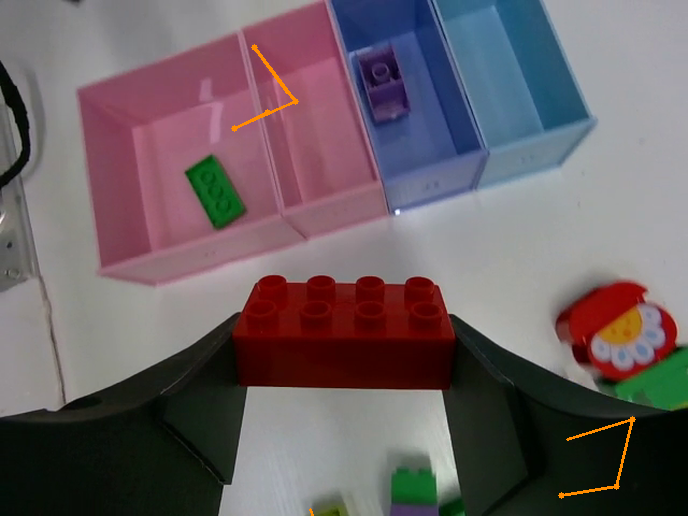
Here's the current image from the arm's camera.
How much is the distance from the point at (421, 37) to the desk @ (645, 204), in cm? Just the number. 23.3
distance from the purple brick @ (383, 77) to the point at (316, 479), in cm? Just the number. 32.5
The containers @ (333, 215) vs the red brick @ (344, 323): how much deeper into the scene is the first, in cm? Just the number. 20.4
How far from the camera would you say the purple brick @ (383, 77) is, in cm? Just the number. 34.0
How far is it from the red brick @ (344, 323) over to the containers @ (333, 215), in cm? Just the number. 21.2
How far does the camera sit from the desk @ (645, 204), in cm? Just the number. 33.6
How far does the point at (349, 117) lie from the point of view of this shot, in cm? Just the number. 38.4
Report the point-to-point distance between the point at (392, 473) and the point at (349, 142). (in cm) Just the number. 27.8
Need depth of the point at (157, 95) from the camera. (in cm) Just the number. 38.0
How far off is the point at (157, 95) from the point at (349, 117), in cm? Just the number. 17.6
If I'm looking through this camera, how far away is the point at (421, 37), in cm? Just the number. 36.8
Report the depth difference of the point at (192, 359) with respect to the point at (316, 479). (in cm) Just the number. -23.1
